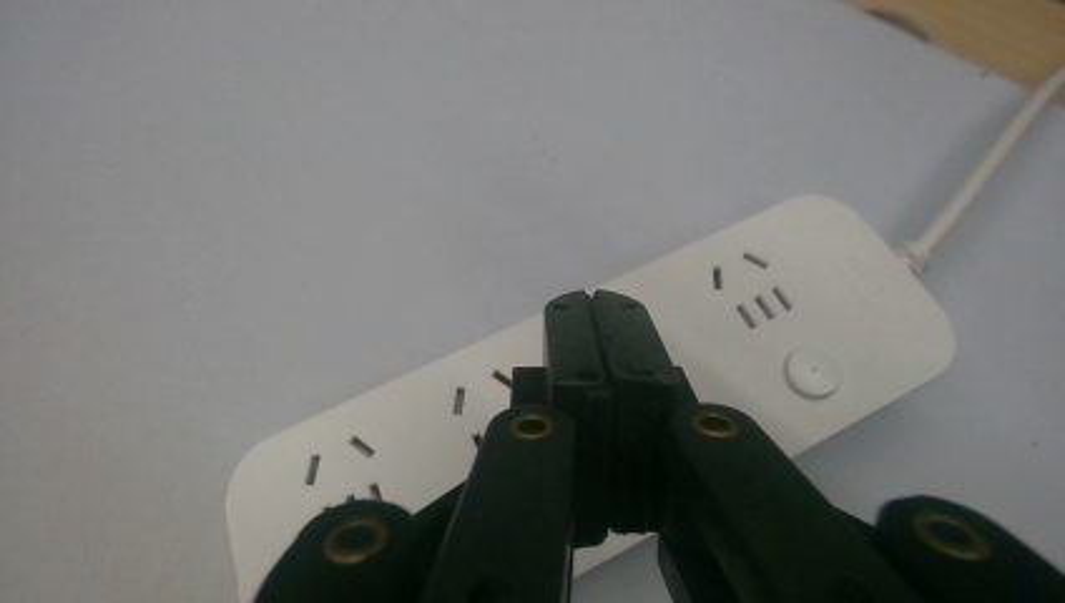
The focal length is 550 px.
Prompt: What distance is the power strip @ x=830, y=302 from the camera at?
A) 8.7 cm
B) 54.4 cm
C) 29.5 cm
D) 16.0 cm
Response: D

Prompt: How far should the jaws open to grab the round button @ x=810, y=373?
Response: 1.4 cm

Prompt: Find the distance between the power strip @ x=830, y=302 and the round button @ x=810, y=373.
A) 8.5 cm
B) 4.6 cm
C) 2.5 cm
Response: C

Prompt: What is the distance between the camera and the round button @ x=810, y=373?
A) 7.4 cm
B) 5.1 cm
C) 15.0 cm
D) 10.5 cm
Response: C

